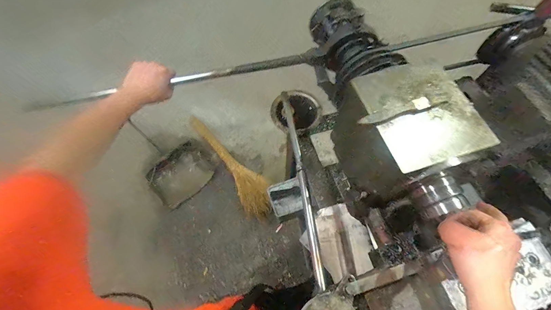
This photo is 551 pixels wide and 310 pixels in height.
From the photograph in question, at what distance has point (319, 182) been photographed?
68.5cm

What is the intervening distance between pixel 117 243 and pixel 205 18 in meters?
1.092

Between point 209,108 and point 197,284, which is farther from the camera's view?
point 209,108

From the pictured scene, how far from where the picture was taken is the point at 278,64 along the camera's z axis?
1.797 feet

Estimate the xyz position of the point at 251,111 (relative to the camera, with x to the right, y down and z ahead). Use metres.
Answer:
(-0.148, -0.276, 1.637)

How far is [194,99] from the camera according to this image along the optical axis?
1.471m

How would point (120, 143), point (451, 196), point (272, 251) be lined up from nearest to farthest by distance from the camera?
point (451, 196) < point (120, 143) < point (272, 251)

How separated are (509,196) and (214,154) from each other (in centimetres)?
125.4

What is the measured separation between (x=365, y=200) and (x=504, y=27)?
1.617 feet

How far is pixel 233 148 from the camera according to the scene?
1546 millimetres

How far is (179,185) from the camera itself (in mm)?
1395

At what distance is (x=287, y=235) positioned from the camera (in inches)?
51.51

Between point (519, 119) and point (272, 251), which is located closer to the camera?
point (519, 119)

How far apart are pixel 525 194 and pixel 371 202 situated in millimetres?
286

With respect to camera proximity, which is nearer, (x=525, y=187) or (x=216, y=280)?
(x=525, y=187)

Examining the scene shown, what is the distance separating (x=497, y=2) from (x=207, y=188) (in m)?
1.356

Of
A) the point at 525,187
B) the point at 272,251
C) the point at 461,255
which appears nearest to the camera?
the point at 461,255

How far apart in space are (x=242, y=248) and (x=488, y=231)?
1150mm

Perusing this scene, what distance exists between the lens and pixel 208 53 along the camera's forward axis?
0.856 meters

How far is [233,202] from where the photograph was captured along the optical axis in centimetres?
135.9

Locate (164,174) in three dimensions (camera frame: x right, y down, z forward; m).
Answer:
(-0.591, 0.102, 1.384)

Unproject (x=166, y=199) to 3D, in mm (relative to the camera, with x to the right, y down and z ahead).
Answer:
(-571, 232, 1361)

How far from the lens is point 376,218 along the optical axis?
510 mm
